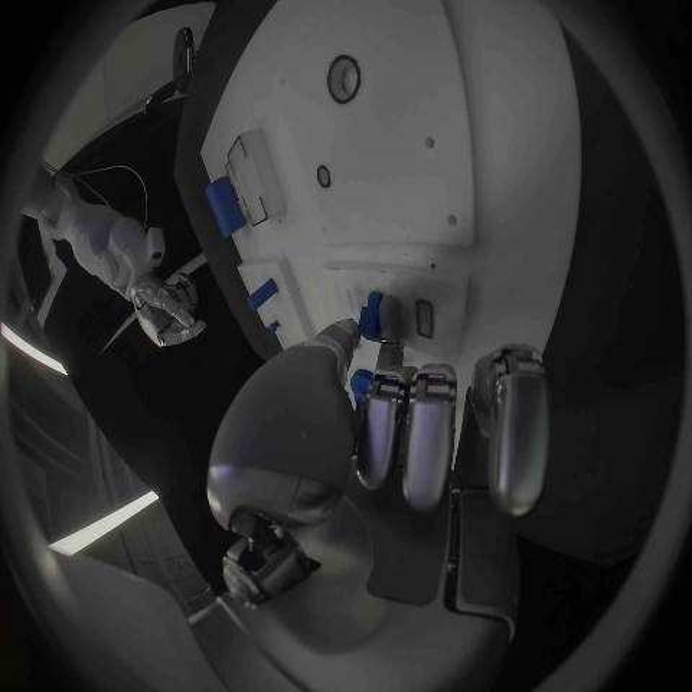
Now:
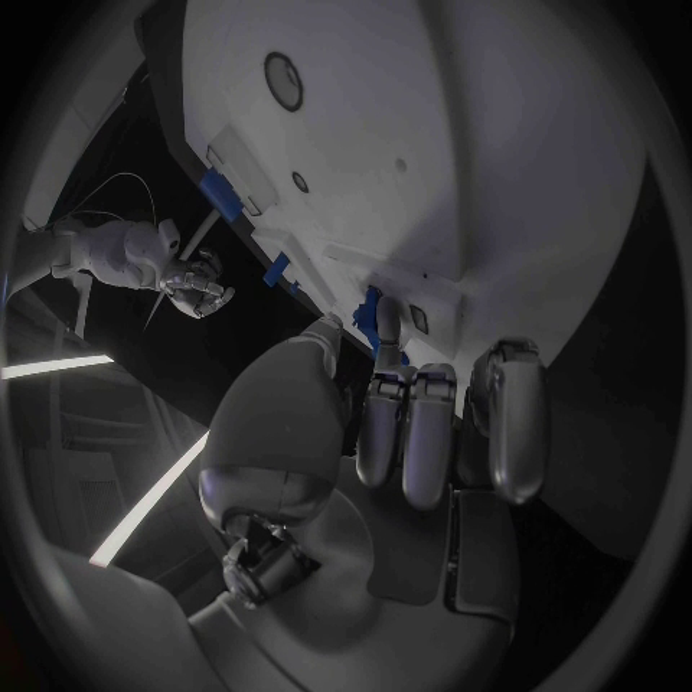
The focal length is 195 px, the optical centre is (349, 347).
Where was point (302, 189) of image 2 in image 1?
[323, 185]
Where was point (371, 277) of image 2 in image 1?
[375, 279]
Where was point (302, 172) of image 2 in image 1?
[329, 165]
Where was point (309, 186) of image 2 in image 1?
[332, 180]
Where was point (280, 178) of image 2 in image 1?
[298, 180]
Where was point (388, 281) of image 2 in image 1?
[395, 278]
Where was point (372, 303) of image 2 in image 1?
[374, 308]
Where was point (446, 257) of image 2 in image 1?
[461, 222]
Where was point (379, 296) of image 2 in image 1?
[382, 299]
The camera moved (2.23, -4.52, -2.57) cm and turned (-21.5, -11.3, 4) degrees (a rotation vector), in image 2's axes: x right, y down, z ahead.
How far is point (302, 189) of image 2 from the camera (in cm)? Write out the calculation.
In image 1: (323, 185)
Lens distortion: too large to triangulate
Depth ≈ 10.0 cm
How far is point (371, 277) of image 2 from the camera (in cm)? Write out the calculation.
In image 1: (375, 279)
Lens distortion: too large to triangulate
Depth ≈ 12.7 cm
